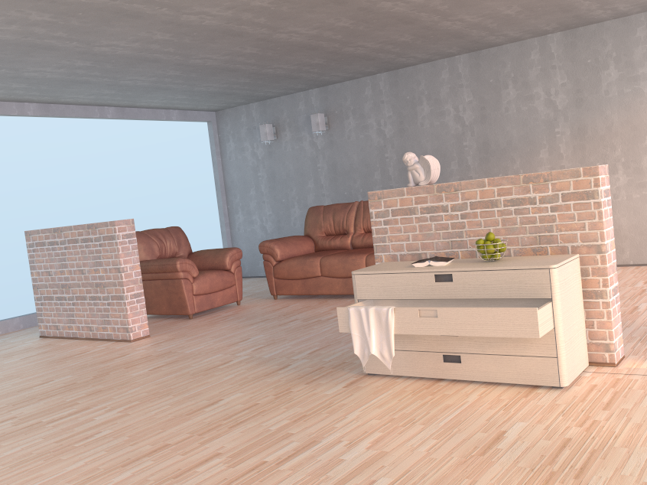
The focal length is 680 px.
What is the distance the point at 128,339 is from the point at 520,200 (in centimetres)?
369

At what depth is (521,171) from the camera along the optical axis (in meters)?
7.40

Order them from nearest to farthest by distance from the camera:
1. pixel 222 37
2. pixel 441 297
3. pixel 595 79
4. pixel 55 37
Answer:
1. pixel 441 297
2. pixel 55 37
3. pixel 222 37
4. pixel 595 79

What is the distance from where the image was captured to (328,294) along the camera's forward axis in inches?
275

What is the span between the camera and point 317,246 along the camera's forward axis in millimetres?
7734

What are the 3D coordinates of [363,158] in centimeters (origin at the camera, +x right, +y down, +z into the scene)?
(51, -106, 858)

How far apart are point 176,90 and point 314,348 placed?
431 centimetres

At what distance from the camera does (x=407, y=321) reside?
3.46 m

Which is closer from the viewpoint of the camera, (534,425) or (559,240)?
(534,425)

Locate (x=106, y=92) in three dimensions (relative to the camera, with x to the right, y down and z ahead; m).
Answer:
(-2.40, -1.66, 7.57)

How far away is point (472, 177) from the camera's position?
775cm

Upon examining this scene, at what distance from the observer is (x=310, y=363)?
437 cm

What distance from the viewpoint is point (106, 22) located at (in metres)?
4.89

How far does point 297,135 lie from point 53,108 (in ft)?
9.97

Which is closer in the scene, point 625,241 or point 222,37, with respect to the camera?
point 222,37

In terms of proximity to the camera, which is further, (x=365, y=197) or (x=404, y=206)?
(x=365, y=197)

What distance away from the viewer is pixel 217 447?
304 cm

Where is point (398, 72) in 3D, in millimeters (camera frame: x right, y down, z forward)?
(906, -2043, 8137)

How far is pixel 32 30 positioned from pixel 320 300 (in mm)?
3626

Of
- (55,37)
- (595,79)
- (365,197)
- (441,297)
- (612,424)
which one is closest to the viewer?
(612,424)

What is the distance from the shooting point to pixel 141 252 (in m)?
7.10

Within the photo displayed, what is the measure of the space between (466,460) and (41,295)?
17.1 feet

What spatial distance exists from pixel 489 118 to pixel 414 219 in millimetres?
3863
